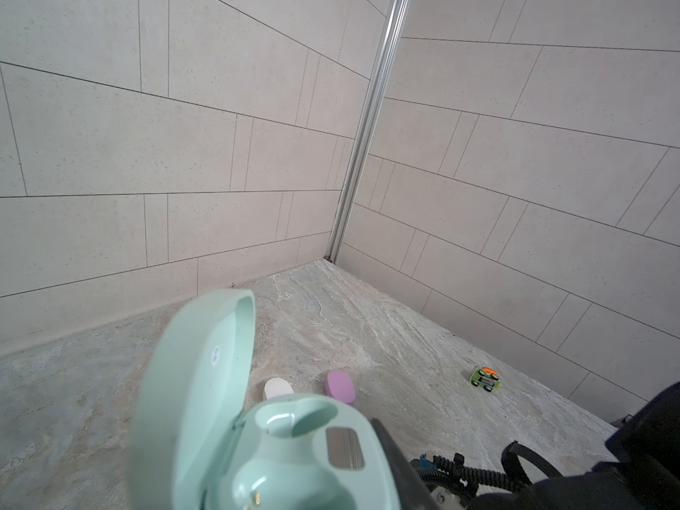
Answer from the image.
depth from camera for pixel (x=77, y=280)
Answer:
About 38.6 cm.
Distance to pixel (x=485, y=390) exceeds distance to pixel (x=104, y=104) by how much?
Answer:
By about 21.8 cm.
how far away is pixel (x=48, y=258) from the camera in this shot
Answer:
34.7 cm, roughly.
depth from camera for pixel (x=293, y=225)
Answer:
It's 75.8 cm away.
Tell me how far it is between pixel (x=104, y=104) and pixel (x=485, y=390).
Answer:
Around 75.0 cm, point to point.
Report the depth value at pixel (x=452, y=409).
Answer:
Somewhere near 49.2 cm.
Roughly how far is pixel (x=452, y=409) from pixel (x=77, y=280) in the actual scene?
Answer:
About 62.9 cm, straight-line.
